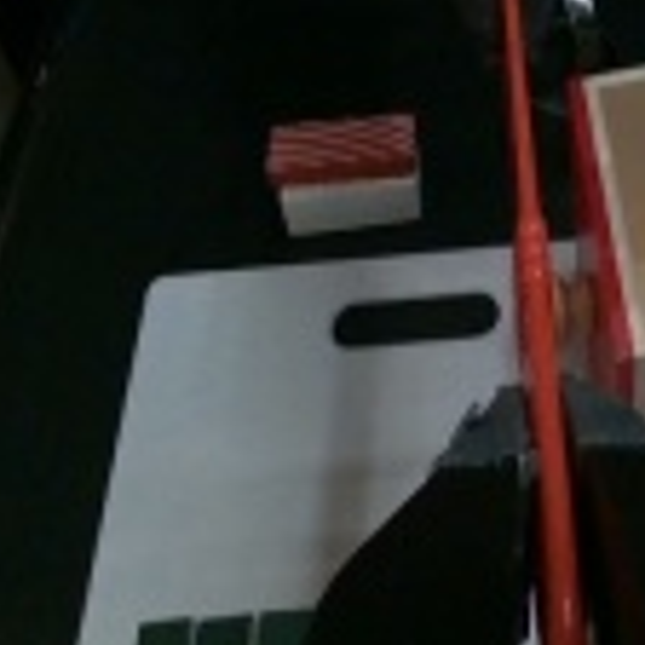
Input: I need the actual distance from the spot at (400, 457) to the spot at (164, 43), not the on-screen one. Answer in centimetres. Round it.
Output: Approximately 26 cm
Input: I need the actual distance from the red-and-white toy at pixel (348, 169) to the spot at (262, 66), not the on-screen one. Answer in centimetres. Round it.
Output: Approximately 11 cm
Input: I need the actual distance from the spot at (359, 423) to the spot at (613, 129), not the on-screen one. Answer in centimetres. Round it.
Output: Approximately 15 cm
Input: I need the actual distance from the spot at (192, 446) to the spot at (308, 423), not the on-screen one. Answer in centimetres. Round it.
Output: Approximately 5 cm
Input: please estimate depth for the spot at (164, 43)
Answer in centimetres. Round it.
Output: Approximately 55 cm
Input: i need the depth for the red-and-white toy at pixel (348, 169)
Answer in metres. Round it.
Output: Approximately 0.44 m
